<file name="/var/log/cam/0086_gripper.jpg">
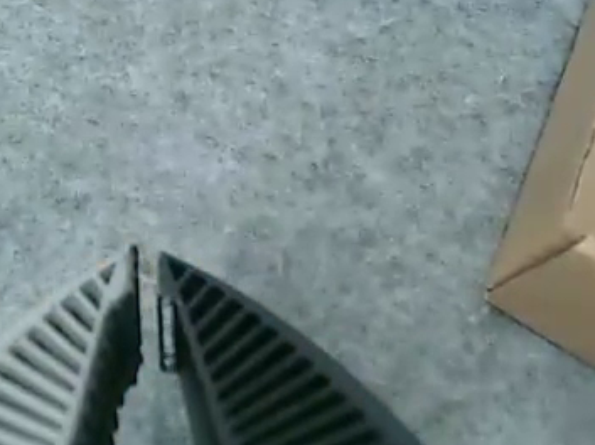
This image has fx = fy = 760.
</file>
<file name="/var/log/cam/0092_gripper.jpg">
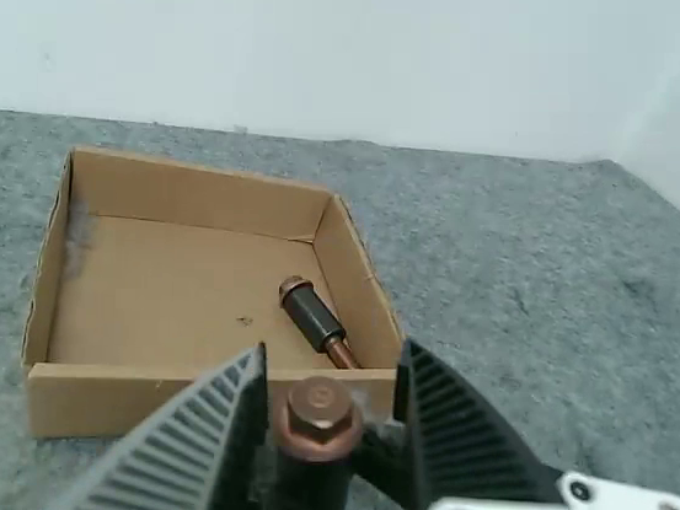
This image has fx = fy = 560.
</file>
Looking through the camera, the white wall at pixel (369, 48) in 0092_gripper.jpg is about 54 centimetres away.
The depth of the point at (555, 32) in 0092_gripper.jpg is 61 centimetres.
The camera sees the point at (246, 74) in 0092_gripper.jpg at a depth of 51 centimetres.
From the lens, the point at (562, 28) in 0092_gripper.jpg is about 61 centimetres away.
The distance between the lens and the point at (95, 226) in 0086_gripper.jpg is 20 centimetres.
